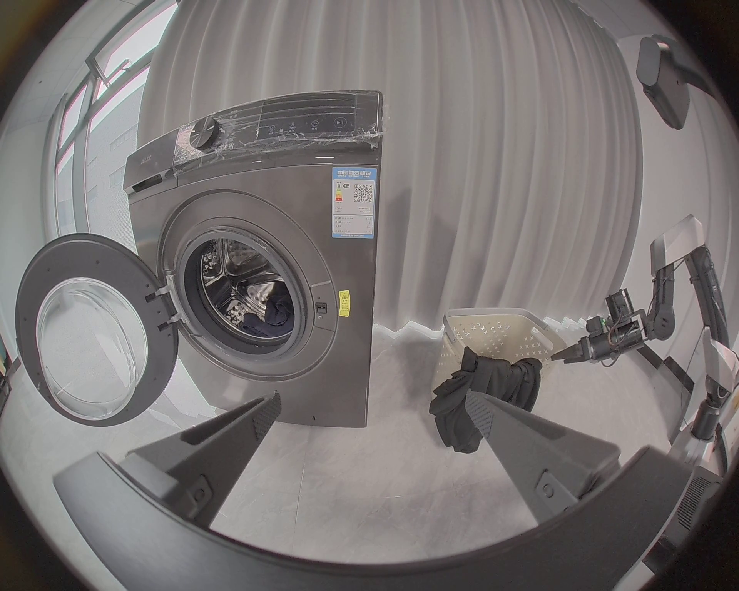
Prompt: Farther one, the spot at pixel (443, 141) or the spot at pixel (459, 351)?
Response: spot at pixel (443, 141)

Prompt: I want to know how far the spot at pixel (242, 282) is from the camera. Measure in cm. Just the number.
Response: 67.8

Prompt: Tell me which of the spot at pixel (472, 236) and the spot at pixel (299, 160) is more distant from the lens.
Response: spot at pixel (472, 236)

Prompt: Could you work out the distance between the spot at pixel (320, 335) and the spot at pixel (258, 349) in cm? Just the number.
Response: 19.7

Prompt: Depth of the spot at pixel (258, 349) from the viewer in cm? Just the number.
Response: 46.3

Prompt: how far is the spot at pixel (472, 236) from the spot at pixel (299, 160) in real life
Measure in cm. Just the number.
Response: 87.7

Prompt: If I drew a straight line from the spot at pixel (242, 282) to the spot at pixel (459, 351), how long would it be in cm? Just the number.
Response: 76.4

